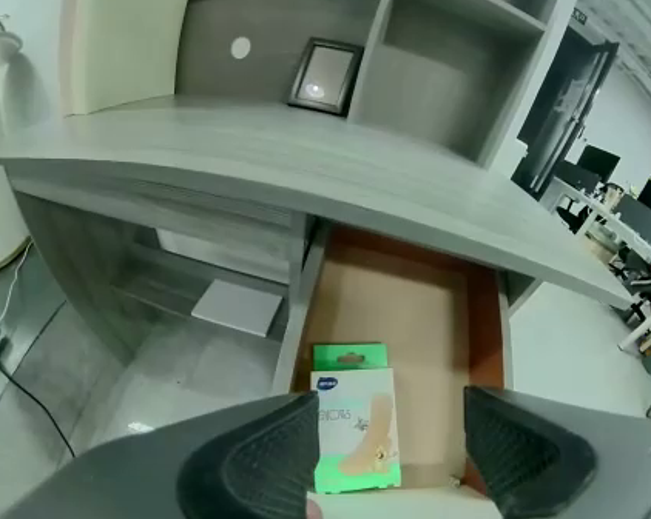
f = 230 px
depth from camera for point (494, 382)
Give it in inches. 6.1
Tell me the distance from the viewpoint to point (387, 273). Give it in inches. 10.2
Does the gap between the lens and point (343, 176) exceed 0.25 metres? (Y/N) N.
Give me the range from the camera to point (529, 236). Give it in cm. 13.4
